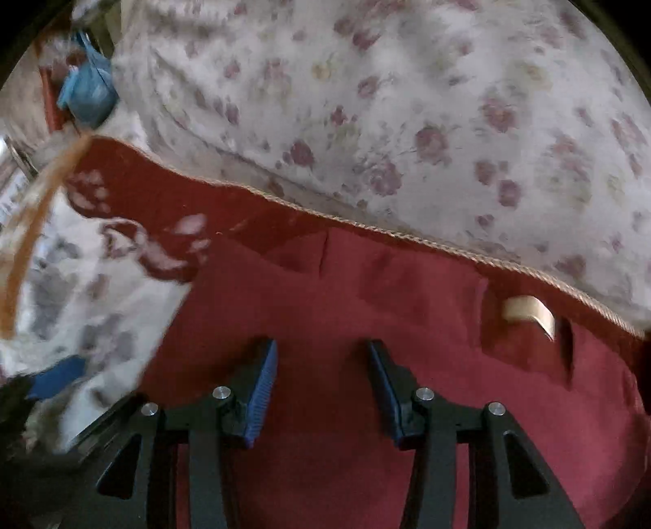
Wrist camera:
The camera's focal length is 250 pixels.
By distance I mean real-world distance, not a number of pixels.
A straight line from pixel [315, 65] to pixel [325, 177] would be 108 mm long.
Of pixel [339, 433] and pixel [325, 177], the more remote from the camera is pixel [325, 177].
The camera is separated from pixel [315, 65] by 157 mm.
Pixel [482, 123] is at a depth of 123 mm.
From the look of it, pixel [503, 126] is 116 mm from the camera.
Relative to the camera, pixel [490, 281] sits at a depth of 156 mm.
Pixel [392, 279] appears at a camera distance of 138 mm.
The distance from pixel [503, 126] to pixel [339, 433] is 214 mm.
